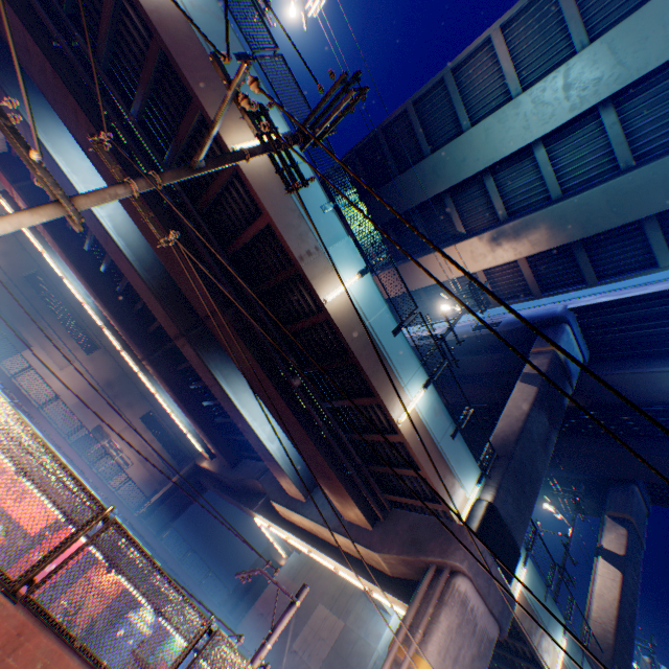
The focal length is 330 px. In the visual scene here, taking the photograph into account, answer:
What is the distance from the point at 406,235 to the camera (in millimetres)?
25094

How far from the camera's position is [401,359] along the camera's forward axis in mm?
12438

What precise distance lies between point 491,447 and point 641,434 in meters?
16.9

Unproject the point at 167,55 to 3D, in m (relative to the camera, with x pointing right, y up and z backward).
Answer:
(-4.51, 7.53, -9.04)

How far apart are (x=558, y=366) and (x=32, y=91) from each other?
29.2 meters

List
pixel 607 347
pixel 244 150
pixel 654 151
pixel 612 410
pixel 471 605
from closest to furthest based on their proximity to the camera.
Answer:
pixel 244 150, pixel 471 605, pixel 654 151, pixel 607 347, pixel 612 410

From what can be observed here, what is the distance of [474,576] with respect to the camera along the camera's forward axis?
11.7 metres

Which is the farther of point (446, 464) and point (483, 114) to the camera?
point (483, 114)

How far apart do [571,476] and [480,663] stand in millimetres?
20870

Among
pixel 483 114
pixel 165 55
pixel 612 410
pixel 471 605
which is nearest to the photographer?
pixel 165 55

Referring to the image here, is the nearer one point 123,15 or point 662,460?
point 123,15

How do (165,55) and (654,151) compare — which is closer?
(165,55)

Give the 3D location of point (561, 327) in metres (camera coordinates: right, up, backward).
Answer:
(14.32, 0.43, -21.06)

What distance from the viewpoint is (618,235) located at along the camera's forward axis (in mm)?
17422

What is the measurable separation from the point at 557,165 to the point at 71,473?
22.5 meters

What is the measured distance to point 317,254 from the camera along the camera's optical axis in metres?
10.8

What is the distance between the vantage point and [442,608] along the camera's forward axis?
36.0ft

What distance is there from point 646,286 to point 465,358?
36.9 ft

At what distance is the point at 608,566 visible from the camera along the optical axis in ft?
69.4

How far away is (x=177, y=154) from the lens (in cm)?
1094

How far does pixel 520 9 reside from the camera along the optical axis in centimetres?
1527

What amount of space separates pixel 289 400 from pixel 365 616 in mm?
18675

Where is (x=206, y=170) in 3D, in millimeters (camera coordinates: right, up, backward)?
(-2213, 2827, -5781)
